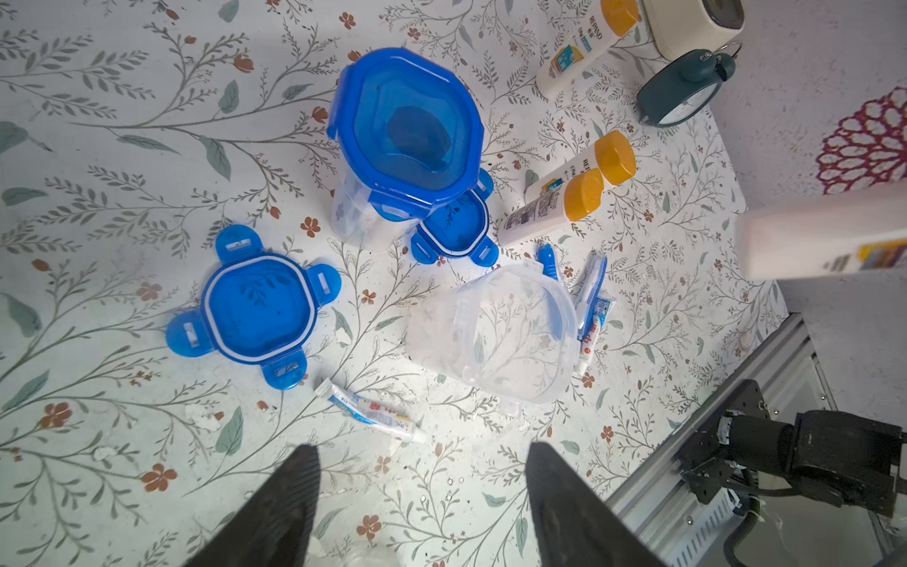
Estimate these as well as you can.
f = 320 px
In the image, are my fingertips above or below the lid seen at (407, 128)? Below.
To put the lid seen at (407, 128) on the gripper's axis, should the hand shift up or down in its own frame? Up.
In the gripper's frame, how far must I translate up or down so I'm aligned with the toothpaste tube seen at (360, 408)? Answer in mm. Down 118mm.
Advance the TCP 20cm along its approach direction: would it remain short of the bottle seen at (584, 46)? Yes.
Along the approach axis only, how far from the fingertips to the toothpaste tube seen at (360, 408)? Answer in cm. 12.6cm.
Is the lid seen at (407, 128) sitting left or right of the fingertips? Left.
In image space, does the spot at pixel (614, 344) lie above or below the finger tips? Above.
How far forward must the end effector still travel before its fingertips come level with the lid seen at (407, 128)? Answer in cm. 13.4cm.
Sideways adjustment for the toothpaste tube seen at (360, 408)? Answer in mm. Left 58mm.
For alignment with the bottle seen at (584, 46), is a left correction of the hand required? No.
